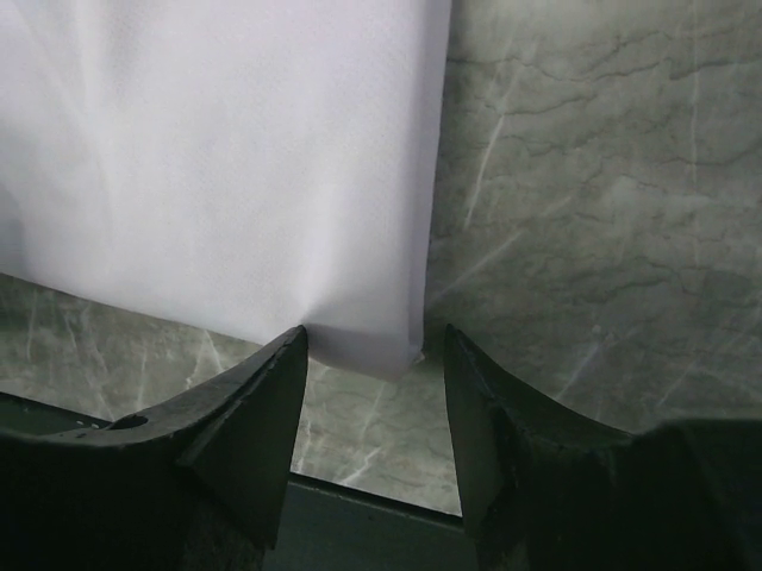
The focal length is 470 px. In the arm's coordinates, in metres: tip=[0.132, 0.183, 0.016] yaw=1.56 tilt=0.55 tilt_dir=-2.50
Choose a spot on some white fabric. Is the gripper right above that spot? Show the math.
White fabric: pixel (218, 163)
Going straight down, the gripper lands at: (373, 341)
Gap right in the image ≈ -0.049 m
Gap up in the image ≈ 0.052 m
Image right, in the arm's axes = (cos(yaw), sin(yaw)) = (cos(1.56), sin(1.56)) = (0.011, 1.000)
Image up, in the arm's axes = (-sin(yaw), cos(yaw)) = (-1.000, 0.011)
Move = gap right * image right + gap up * image up = -0.049 * (0.011, 1.000) + 0.052 * (-1.000, 0.011) = (-0.053, -0.048) m
New position = tip + move = (0.132, 0.183) + (-0.053, -0.048) = (0.079, 0.135) m
Distance to move = sqrt((-0.053)^2 + (-0.048)^2) = 0.072 m
Lined up (within 0.02 m)? 0.072 >= 0.02, so no
